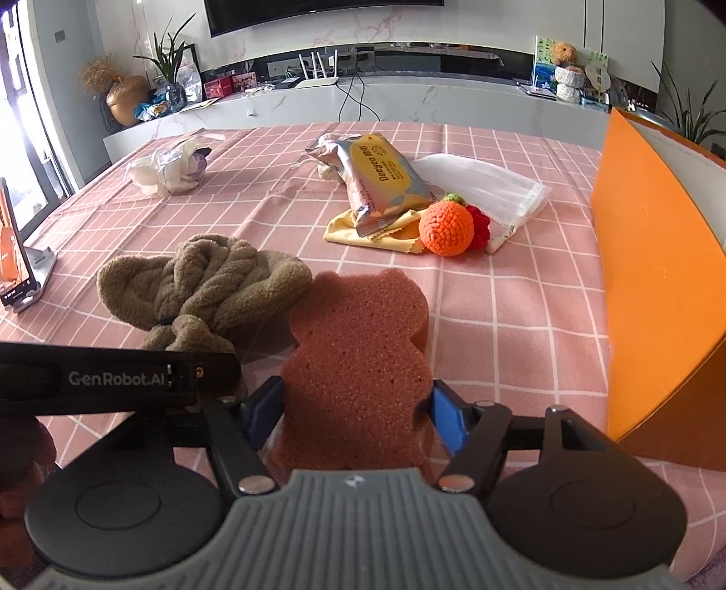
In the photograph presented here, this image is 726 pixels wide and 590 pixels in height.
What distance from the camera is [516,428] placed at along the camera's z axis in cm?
8.1

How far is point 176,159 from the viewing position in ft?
1.184

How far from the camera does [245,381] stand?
0.192 m

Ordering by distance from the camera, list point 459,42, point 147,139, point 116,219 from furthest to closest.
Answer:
point 147,139
point 459,42
point 116,219

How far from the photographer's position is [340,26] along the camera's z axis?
125.0cm

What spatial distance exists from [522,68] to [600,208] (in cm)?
152.2

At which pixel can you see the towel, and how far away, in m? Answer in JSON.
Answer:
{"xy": [204, 286], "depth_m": 0.179}

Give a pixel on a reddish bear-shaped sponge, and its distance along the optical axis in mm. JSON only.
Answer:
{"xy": [359, 345], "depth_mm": 141}

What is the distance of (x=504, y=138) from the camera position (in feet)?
1.447

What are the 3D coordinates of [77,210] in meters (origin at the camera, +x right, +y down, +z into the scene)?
(-0.514, -0.173, 0.447)

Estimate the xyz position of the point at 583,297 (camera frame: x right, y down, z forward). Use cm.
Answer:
(16.6, -0.5, 21.0)

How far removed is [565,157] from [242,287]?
469 millimetres

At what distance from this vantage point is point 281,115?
143.6cm

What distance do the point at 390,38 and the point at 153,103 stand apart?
145.8 cm

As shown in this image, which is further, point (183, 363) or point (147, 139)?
point (147, 139)

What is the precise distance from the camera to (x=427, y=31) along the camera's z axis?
1190mm

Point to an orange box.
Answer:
[658,272]

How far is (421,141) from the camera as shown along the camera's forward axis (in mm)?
434

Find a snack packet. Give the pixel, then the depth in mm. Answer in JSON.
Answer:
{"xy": [386, 177], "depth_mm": 277}

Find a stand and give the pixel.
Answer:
(43, 271)

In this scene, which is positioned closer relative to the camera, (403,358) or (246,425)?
(246,425)

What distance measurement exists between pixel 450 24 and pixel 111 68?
2.129 m

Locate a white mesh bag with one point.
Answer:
(486, 186)
